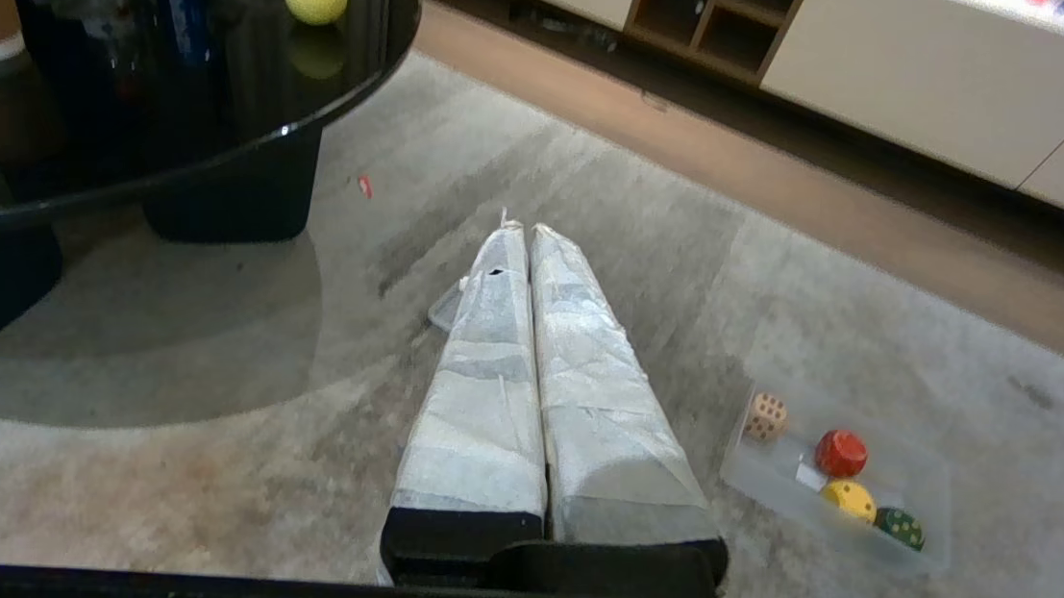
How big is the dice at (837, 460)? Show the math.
True span ≈ 7.1 cm
Opposite edges: (830, 476), (852, 432)
Apparent span = sqrt((852 - 830)^2 + (476 - 432)^2) = 49 px
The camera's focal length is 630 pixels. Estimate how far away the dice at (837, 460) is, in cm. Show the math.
Distance = focal length * true span / apparent span = 630 * 7.1 / 49 = 91.3 cm
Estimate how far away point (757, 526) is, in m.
0.818
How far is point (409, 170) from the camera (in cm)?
124.4
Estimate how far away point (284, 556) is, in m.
0.711
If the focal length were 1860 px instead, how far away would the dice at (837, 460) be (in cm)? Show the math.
Distance = focal length * true span / apparent span = 1860 * 7.1 / 49 = 269.5 cm
